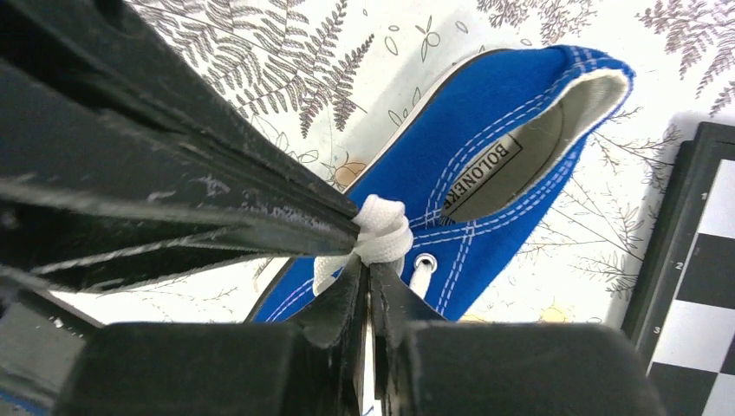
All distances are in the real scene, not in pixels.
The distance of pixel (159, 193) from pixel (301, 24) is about 147 mm.
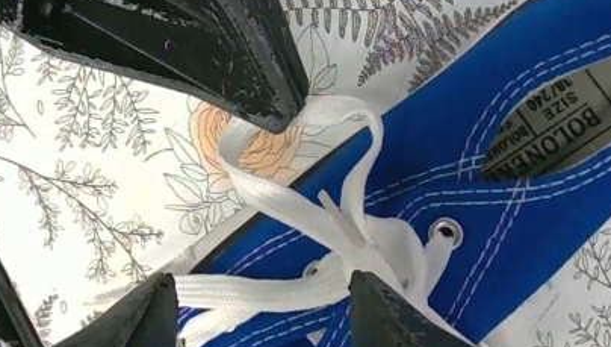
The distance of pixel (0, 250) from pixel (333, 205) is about 153 mm.
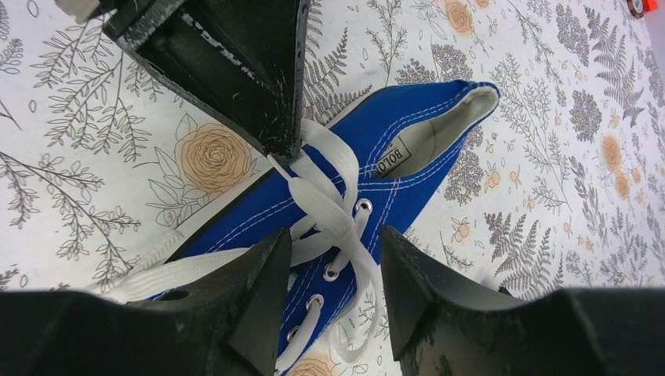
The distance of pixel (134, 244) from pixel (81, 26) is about 112 mm.
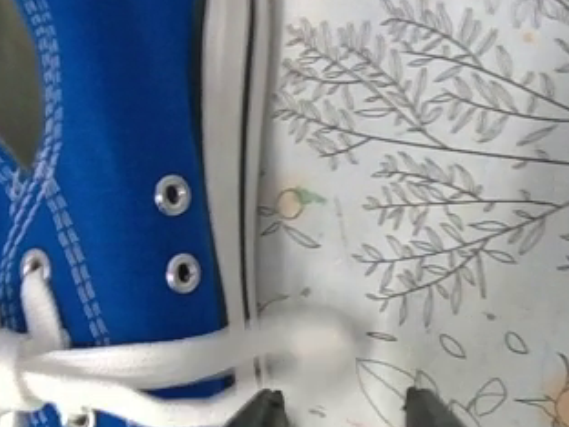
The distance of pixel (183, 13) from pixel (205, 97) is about 18 mm.
